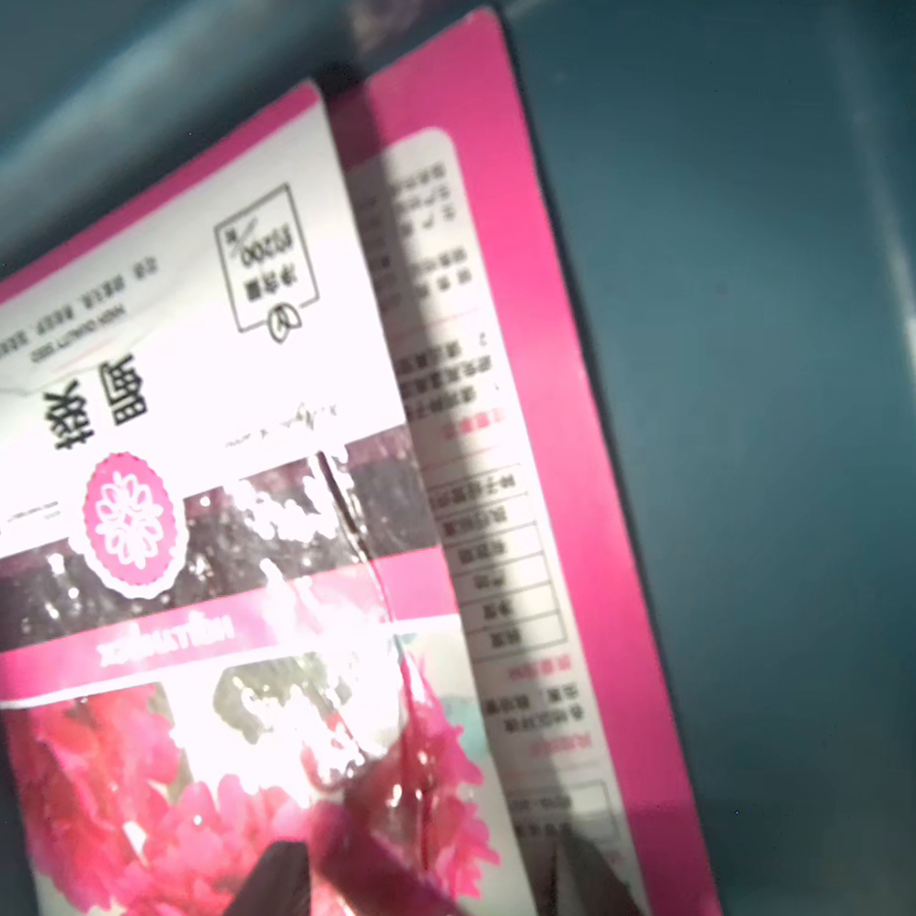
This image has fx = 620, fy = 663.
> Is the top seed bag at (169, 509) less than 10 cm from where the fingers end?
Yep.
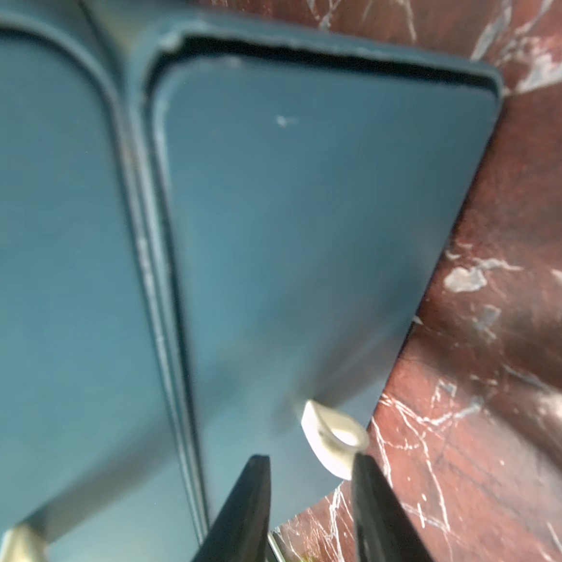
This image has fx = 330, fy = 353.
> Is the bottom drawer at (304, 225) less than 4 cm from where the fingers end?
Nope.
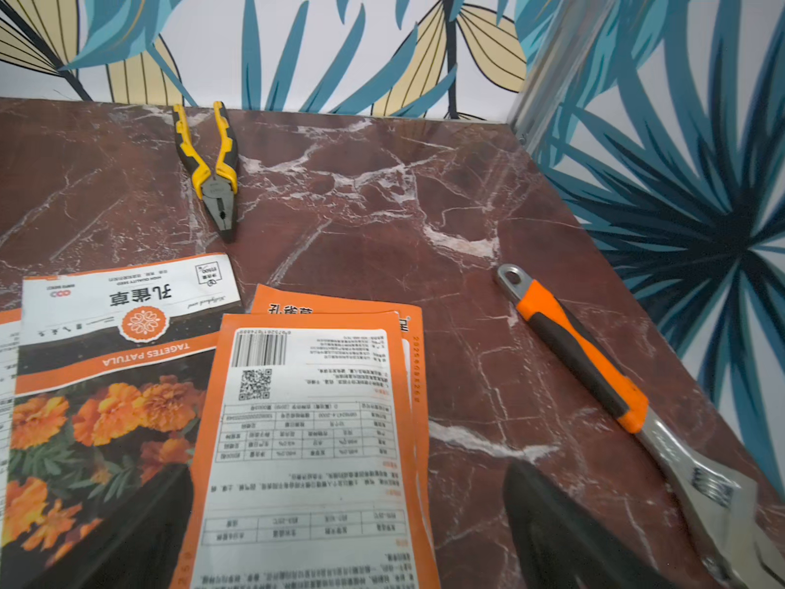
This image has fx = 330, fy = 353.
> Is the orange-handled adjustable wrench at (598, 377) less than 8 cm from where the fingers end?
Nope.
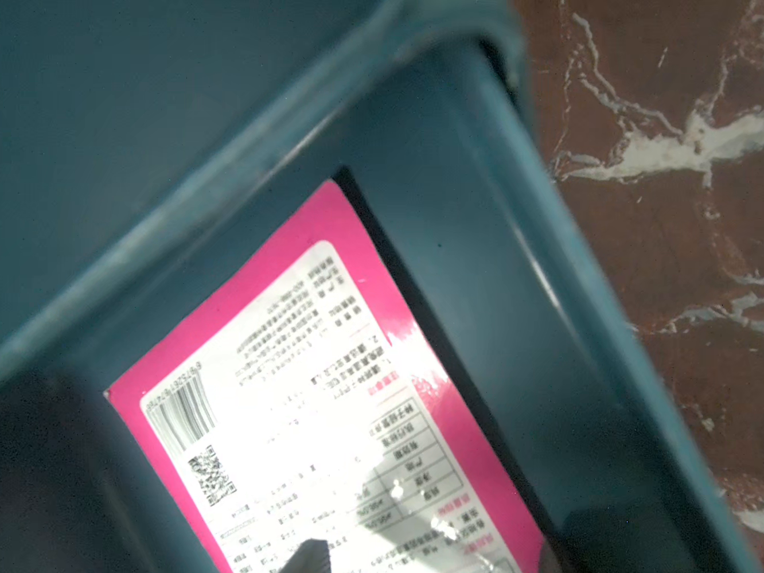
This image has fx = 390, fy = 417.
> Is the magenta seed bag at (320, 388) less than 7.3 cm from where the fingers end?
Yep.
